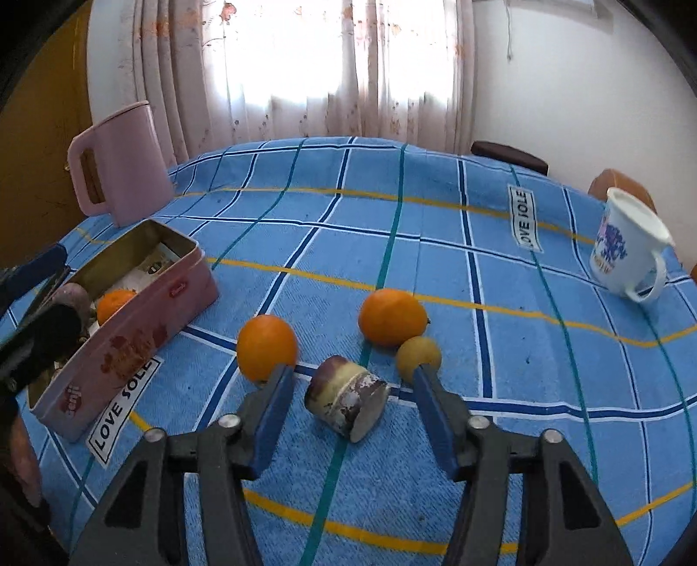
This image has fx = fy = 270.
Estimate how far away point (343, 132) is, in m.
1.183
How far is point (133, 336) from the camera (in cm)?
13.8
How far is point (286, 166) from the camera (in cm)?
34.5
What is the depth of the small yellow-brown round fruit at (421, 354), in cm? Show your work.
Actual size ≈ 2.5 cm
Edges: (397, 368), (438, 346)
Apparent size = √((438 − 397)² + (368 − 346)²) = 47 px
Depth = focal length × actual size ÷ apparent size = 270 × 2.5 ÷ 47 = 14.4 cm
